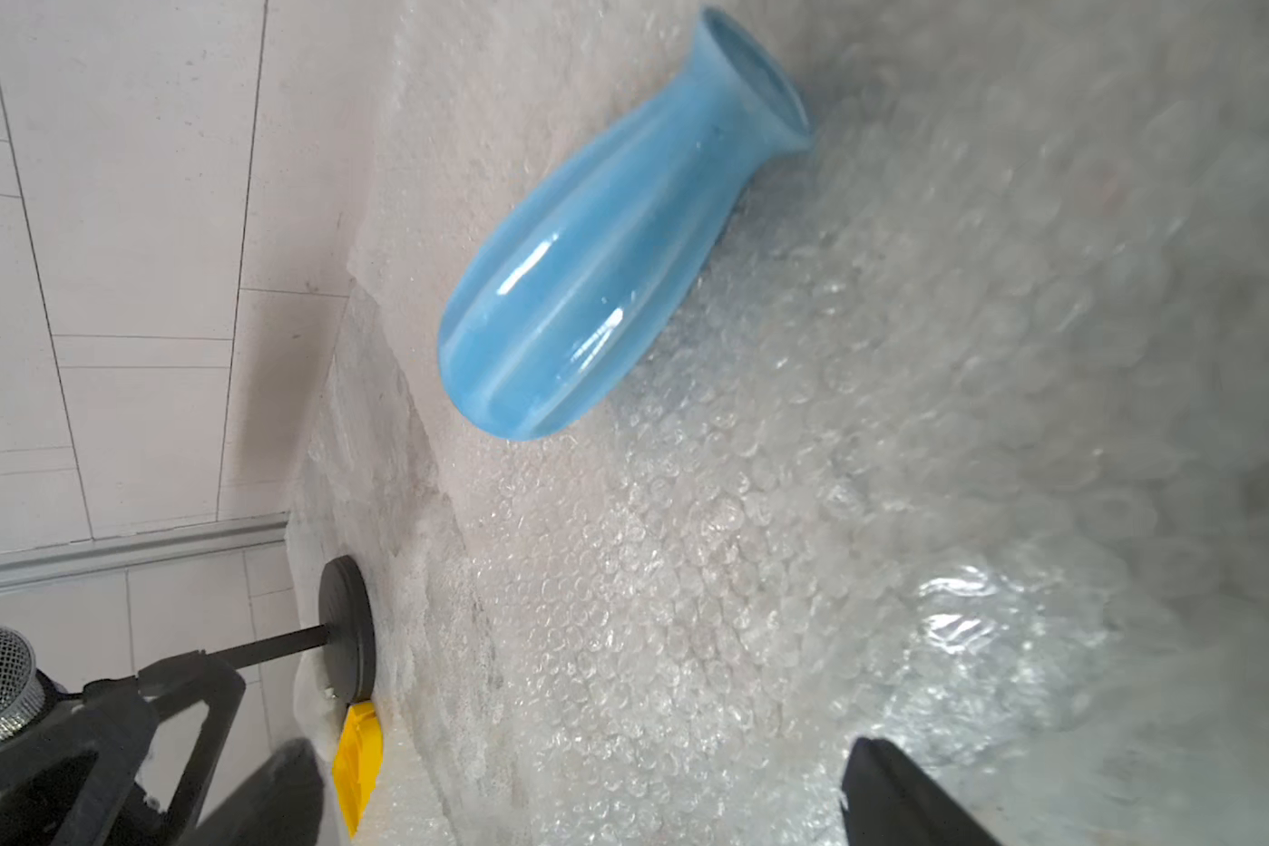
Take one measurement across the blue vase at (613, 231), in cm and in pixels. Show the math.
Real span ≈ 4.6 cm
Opposite edges: (551, 174), (684, 297)
Apparent span = √((684 - 551)² + (297 - 174)²) = 181 px
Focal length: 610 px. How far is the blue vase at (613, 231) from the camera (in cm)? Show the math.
Distance from the camera = focal length · real span / apparent span = 610 · 4.6 / 181 = 15.5 cm
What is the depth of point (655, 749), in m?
0.23
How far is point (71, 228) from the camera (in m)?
0.41
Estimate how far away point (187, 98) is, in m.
0.37
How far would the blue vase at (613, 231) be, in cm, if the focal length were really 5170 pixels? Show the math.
Distance from the camera = focal length · real span / apparent span = 5170 · 4.6 / 181 = 131.4 cm
